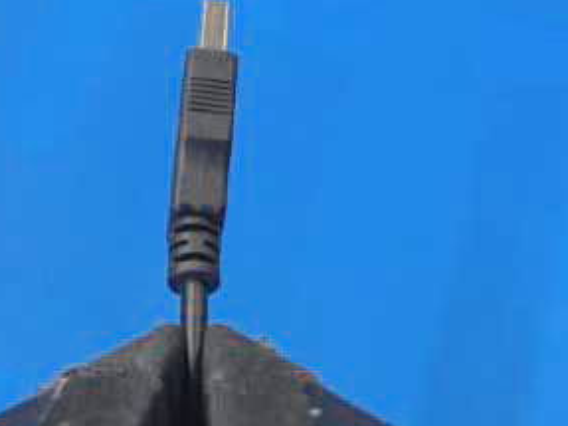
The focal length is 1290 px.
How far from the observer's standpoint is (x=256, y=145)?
0.277m

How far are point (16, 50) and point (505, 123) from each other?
0.357 ft

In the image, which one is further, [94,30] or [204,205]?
[94,30]

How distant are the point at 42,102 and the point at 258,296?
0.067 meters

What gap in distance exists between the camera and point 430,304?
256mm

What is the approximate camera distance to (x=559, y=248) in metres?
0.267

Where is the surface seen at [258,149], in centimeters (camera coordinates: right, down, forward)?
(-0.6, -1.3, 27.7)

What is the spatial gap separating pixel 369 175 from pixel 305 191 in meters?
0.014

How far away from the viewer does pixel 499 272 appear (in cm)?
26.2

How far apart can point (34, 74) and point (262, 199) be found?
0.195ft

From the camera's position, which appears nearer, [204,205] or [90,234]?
[204,205]

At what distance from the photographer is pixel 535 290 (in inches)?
10.24

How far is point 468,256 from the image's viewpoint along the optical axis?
0.264 m

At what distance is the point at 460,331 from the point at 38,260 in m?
0.085

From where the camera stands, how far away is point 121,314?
25.2 centimetres

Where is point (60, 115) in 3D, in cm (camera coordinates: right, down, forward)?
(-4.8, -2.1, 27.8)

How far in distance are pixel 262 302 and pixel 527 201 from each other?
0.201 ft

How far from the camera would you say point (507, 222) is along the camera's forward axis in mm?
269

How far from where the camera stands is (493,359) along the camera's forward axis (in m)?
0.250

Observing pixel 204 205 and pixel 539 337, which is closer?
pixel 204 205

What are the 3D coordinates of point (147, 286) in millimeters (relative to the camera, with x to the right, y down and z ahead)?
(-27, 15, 256)
